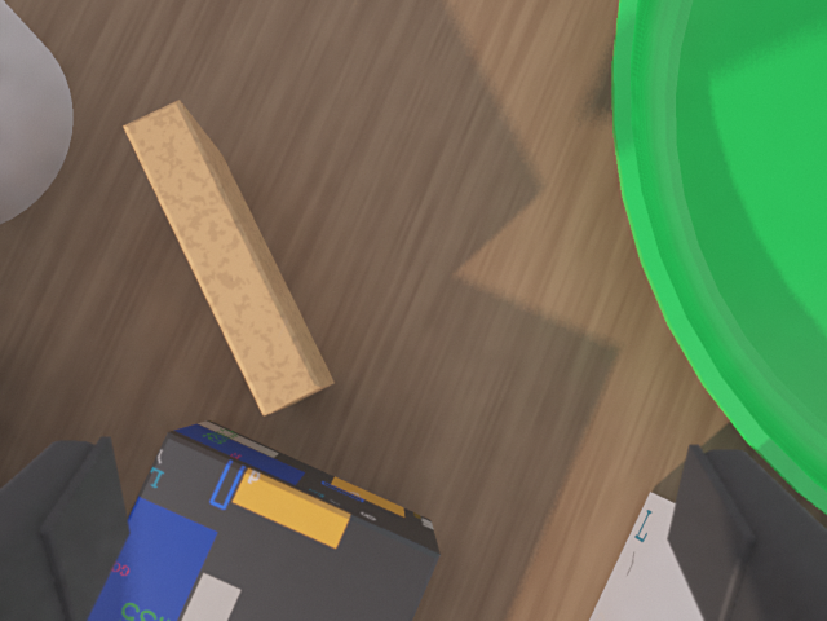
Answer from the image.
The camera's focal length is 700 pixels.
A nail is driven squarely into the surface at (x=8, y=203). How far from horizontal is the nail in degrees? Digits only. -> 3
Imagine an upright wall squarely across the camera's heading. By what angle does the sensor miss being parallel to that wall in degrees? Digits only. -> 85
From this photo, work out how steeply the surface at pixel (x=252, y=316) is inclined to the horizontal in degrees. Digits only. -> 0
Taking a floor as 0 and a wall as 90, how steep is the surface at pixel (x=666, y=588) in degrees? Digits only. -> 90
